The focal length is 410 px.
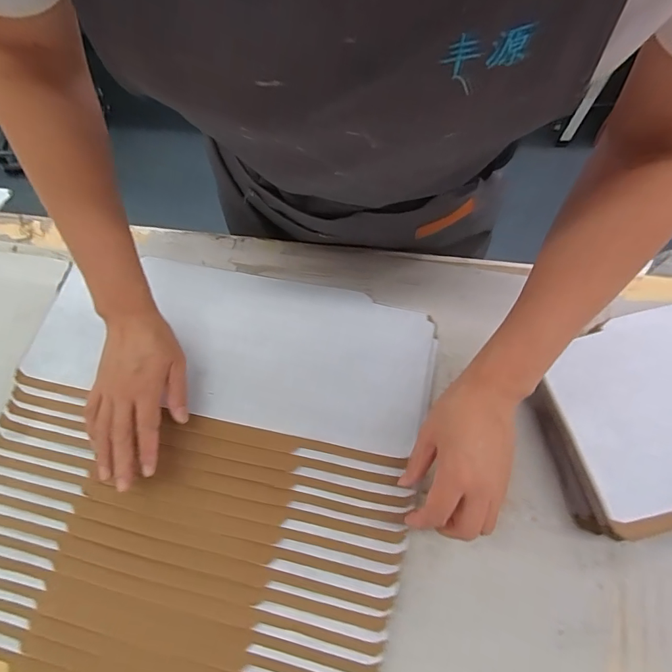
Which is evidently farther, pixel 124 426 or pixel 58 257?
pixel 58 257

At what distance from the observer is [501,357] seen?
12.44 inches

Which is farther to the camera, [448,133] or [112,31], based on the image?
[448,133]

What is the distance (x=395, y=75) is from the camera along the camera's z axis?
0.22 metres

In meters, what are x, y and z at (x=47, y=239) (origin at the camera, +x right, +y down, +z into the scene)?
(-0.364, -0.120, 0.509)

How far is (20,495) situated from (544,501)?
1.681 ft

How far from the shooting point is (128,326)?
367 millimetres

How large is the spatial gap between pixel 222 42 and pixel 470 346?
35.2 cm

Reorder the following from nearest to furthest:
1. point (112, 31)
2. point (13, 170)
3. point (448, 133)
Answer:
point (112, 31), point (448, 133), point (13, 170)

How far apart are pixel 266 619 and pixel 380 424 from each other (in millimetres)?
205

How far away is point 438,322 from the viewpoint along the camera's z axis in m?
0.47

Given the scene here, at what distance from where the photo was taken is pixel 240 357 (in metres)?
0.45

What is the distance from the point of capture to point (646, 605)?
35.7cm

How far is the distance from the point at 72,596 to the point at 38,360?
244 millimetres

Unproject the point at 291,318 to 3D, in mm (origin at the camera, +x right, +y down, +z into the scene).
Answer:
(-52, -19, 474)

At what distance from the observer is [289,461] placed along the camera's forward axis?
0.40 metres

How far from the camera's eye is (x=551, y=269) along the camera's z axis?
1.031 ft

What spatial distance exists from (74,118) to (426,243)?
0.36 m

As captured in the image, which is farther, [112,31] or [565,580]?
[565,580]

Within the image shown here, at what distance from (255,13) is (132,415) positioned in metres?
0.31

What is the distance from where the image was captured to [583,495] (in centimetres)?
37.2

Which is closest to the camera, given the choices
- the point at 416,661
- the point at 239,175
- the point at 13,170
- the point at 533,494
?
the point at 416,661

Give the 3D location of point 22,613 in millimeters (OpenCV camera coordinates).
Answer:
(-286, 253, 339)
